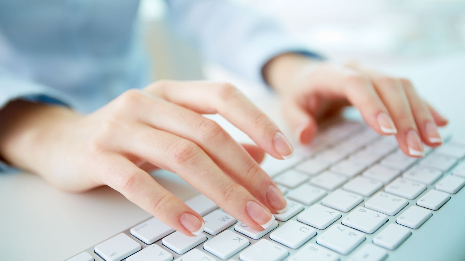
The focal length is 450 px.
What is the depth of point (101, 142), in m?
0.20
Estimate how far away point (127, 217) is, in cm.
19.1
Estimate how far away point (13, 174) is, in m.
0.23
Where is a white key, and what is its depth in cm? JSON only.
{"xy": [264, 251], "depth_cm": 15.9}
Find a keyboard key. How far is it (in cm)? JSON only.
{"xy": [341, 238], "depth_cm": 16.2}
